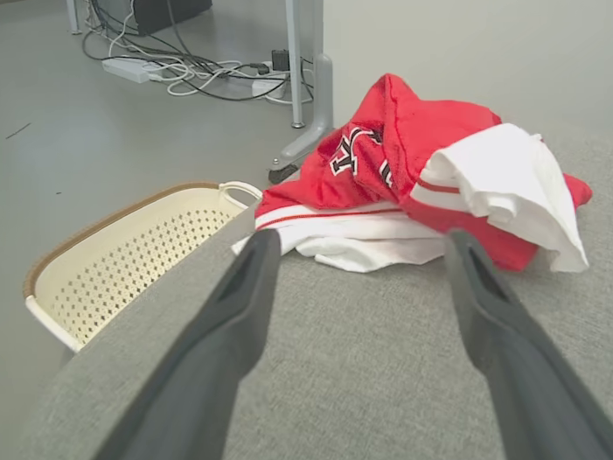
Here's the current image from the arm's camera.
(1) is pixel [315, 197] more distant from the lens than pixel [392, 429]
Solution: yes
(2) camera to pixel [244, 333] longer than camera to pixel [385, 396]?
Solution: no
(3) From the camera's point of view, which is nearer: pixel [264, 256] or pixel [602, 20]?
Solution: pixel [264, 256]
